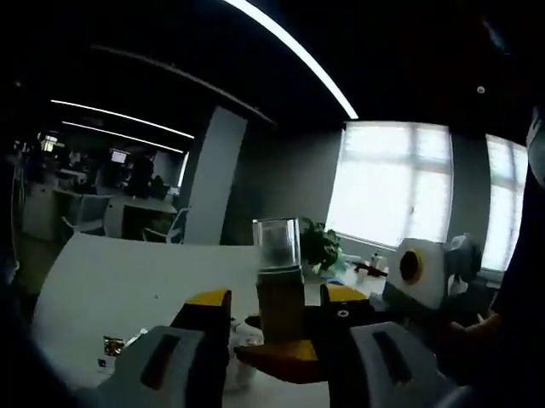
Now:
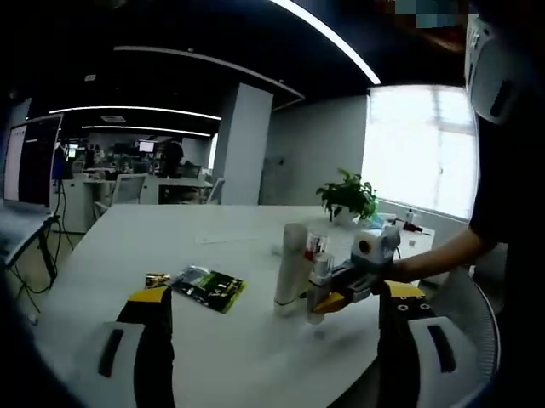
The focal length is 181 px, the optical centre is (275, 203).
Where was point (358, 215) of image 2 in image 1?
[318, 264]
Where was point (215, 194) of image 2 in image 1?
[177, 223]
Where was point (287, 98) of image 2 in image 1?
[261, 125]
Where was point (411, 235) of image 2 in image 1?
[374, 282]
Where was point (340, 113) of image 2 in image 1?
[313, 146]
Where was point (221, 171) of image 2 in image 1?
[187, 198]
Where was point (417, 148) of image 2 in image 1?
[389, 186]
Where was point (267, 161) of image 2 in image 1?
[235, 189]
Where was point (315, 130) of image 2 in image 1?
[286, 161]
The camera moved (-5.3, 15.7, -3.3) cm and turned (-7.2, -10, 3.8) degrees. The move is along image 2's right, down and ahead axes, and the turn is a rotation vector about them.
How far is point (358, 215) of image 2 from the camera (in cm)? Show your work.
In image 1: (318, 264)
Lens distortion: too large to triangulate
Estimated depth ≈ 104.9 cm
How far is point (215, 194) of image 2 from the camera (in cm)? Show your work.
In image 1: (177, 223)
Lens distortion: too large to triangulate
Estimated depth ≈ 203.9 cm
